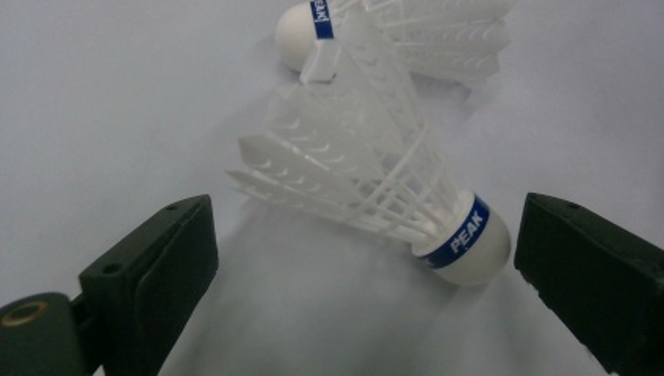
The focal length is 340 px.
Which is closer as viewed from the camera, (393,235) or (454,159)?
(393,235)

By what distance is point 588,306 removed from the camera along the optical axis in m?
0.063

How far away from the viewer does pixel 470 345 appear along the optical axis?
4.07 inches

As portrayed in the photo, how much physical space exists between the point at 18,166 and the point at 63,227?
2.9 cm

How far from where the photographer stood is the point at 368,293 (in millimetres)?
107

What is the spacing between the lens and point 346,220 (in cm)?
9.3

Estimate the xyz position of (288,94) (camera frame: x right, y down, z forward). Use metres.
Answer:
(-0.009, -0.019, 0.070)

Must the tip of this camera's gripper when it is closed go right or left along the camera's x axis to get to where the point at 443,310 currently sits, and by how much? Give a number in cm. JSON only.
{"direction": "right", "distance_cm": 2.6}

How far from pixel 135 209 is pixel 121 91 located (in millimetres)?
50

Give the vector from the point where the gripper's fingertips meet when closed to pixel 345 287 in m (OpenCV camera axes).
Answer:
(-0.006, 0.024, -0.007)

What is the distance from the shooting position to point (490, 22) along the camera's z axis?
11.0 cm

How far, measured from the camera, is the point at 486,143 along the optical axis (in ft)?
0.454

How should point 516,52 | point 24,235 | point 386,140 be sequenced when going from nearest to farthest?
point 386,140
point 24,235
point 516,52

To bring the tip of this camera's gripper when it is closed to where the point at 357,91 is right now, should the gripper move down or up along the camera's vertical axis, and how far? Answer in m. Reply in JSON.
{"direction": "up", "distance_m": 0.029}

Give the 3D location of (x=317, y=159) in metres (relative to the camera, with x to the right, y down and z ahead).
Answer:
(-0.003, -0.007, 0.078)

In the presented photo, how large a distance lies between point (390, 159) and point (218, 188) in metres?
0.063

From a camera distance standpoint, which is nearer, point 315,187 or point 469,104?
point 315,187

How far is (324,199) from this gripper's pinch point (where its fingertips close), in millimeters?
30

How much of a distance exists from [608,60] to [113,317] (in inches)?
8.94

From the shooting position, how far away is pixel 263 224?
0.112 m

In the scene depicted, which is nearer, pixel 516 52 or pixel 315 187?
pixel 315 187

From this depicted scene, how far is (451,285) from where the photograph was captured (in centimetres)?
11.1

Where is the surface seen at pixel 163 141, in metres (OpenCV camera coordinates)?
(-0.060, -0.017, 0.121)

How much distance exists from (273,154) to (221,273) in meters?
0.049

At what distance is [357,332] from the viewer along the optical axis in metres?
0.101

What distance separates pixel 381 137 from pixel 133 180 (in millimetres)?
85

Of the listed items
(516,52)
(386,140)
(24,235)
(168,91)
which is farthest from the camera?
(516,52)
